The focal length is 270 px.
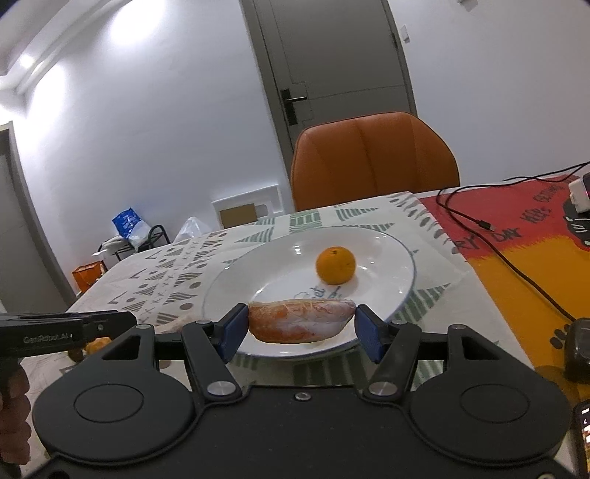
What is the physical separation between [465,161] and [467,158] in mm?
27

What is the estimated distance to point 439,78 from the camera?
1.05m

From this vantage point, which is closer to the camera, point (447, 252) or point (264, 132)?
point (447, 252)

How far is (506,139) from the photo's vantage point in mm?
729

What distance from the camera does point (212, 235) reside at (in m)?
0.55

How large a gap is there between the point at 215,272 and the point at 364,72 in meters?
1.58

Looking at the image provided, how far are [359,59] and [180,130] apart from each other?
4.050ft

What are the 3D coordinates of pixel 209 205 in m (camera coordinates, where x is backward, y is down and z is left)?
(-1.816, -0.260, 0.651)

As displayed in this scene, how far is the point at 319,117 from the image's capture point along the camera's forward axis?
1.55m

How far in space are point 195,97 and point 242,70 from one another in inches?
13.76

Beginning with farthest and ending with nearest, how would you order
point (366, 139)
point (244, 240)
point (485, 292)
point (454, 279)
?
1. point (366, 139)
2. point (244, 240)
3. point (454, 279)
4. point (485, 292)

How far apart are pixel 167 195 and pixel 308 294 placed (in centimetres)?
183.8

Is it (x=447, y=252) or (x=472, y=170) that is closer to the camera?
(x=447, y=252)

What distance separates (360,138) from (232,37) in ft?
4.26

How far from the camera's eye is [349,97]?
1.49 metres

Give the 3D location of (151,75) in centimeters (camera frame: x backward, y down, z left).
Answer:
(-141.2, -115.0, 104.6)

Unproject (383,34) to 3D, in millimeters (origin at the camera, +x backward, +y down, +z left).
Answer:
(-1290, -1302, -498)

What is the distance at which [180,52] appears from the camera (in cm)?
135.5

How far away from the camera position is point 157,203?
5.952 feet

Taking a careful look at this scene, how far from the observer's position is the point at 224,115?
156.0cm

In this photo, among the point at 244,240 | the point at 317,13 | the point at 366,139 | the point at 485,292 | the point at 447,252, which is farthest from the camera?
the point at 317,13

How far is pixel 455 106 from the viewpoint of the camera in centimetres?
101.3

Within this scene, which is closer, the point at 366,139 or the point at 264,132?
the point at 366,139
